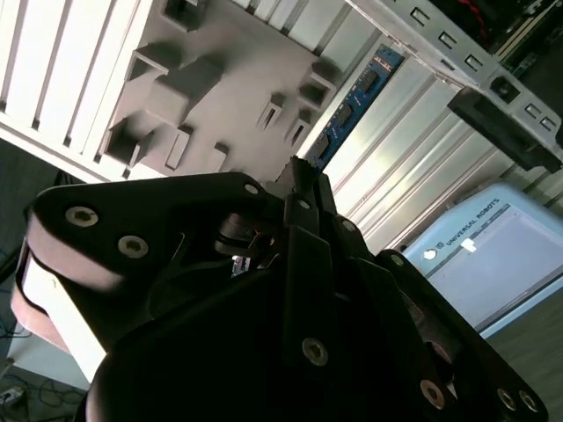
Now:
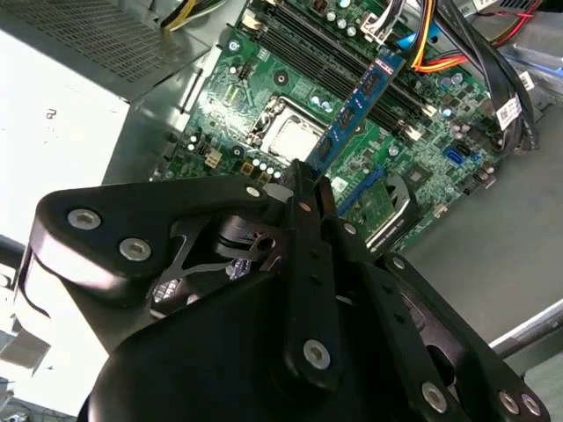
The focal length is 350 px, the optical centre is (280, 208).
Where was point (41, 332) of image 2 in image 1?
on the gripper
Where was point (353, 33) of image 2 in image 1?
out of view
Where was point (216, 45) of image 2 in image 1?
out of view
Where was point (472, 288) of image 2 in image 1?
out of view
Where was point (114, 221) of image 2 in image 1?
on the gripper
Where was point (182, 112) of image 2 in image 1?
out of view
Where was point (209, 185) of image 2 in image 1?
on the gripper
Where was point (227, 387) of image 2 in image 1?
on the gripper
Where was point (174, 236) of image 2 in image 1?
on the gripper
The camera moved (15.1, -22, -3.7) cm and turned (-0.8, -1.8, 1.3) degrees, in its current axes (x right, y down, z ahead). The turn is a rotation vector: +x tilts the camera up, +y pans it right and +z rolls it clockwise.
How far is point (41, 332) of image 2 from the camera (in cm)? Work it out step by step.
In image 1: it moves with the camera, so can't triangulate
Depth by eye ≈ 8.4 cm
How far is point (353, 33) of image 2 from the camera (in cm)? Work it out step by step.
In image 1: out of view, so can't triangulate
Depth by eye ≈ 24.5 cm
